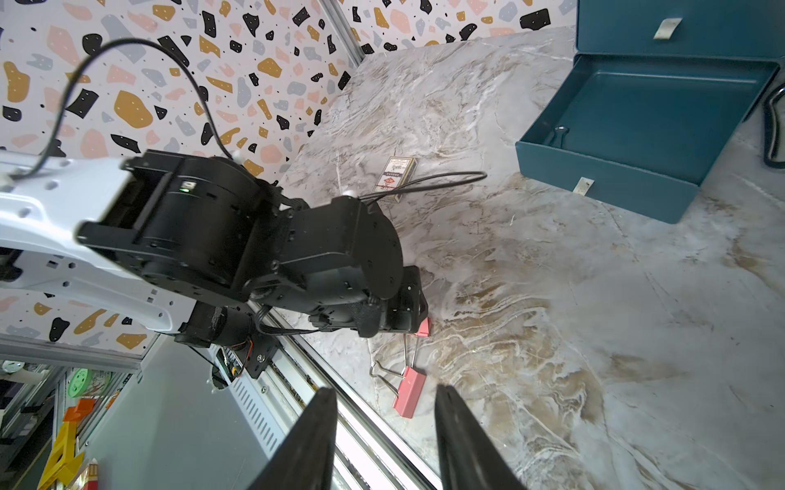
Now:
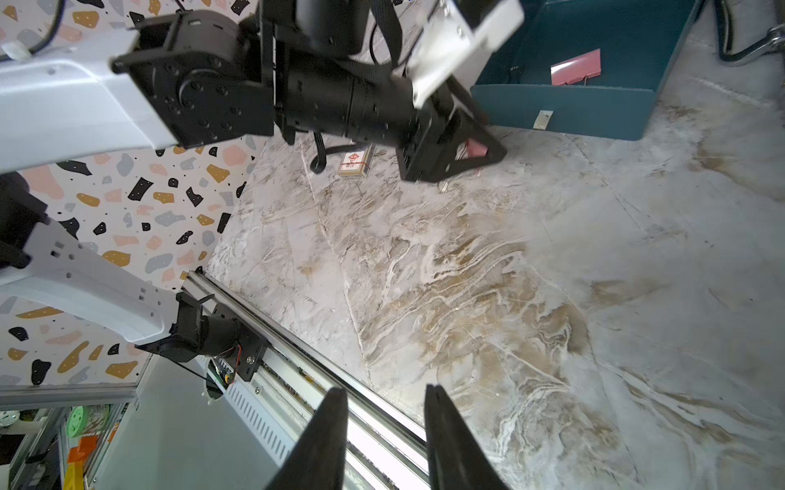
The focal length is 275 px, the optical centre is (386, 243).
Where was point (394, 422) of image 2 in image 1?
[396, 451]
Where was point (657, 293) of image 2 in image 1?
[677, 379]
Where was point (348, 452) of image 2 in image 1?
[344, 466]
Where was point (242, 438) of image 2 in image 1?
[241, 434]
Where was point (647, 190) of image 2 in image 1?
[677, 274]
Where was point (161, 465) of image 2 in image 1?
[156, 443]
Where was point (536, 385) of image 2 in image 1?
[545, 444]
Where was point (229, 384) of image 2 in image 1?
[235, 377]
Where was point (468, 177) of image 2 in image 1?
[500, 224]
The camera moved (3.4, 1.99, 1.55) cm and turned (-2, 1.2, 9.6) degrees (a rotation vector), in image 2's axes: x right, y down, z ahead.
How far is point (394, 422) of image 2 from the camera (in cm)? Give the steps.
Match in image 1: (396, 451)
Lens distortion: small, but non-square pixels can throw off triangulation
Depth by eye ≈ 32.5 cm
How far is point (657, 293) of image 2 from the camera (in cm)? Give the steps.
Match in image 1: (677, 379)
Lens distortion: small, but non-square pixels can throw off triangulation
Depth by eye ≈ 24.2 cm
